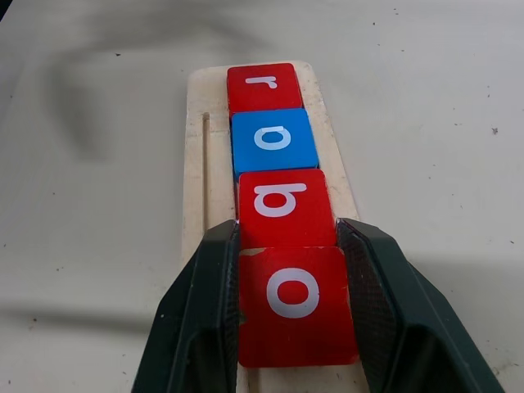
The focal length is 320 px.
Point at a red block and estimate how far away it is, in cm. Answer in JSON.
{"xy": [297, 325], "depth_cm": 8.5}
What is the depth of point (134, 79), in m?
0.158
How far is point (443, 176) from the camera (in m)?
0.121
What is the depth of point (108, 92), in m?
0.154
